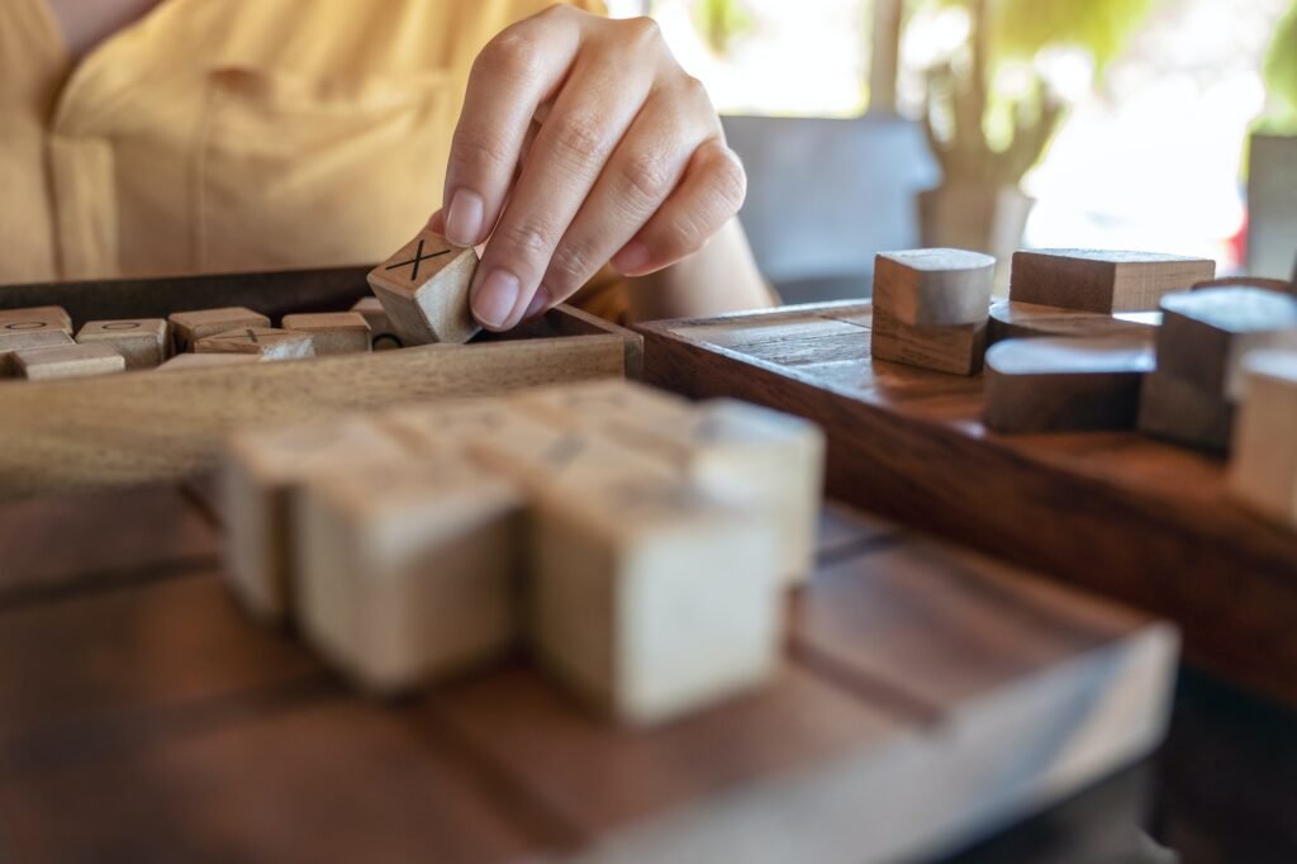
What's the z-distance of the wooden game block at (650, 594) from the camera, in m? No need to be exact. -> 0.22 meters.
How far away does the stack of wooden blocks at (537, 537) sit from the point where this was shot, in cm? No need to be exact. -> 24 centimeters.
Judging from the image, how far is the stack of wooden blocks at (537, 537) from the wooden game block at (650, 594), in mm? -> 21 millimeters.
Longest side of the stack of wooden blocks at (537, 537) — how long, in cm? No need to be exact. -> 8 centimeters.
